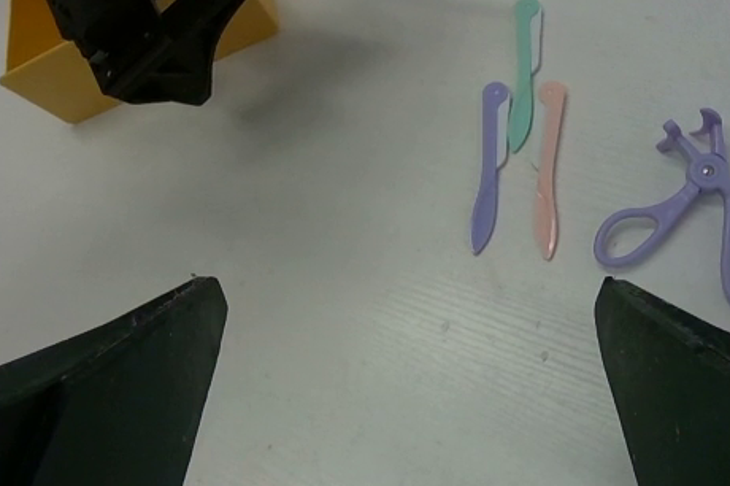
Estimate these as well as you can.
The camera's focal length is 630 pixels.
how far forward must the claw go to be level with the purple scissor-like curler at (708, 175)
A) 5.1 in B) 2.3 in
A
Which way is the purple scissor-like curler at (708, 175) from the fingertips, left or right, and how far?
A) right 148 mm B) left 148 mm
A
